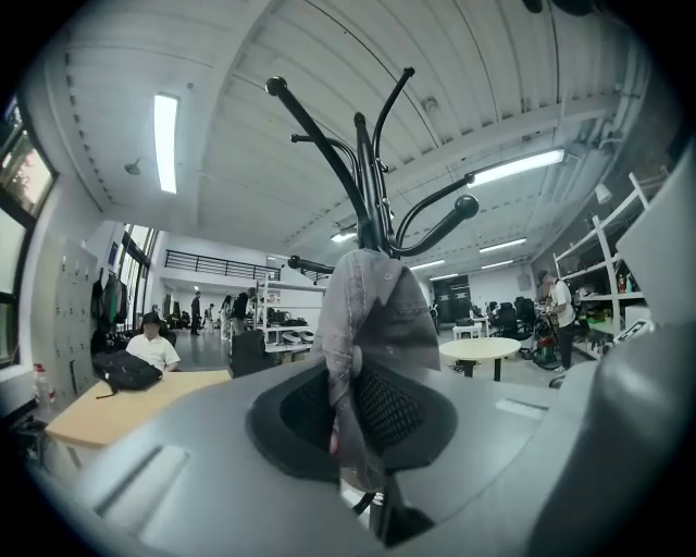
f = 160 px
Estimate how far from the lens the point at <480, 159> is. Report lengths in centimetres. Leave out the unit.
137.7
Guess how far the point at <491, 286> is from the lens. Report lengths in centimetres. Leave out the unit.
440.7
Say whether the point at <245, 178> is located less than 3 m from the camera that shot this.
yes
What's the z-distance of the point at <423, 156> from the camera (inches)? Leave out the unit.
57.7
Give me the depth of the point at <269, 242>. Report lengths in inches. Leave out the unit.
129.4
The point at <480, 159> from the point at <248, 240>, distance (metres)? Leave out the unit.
4.012
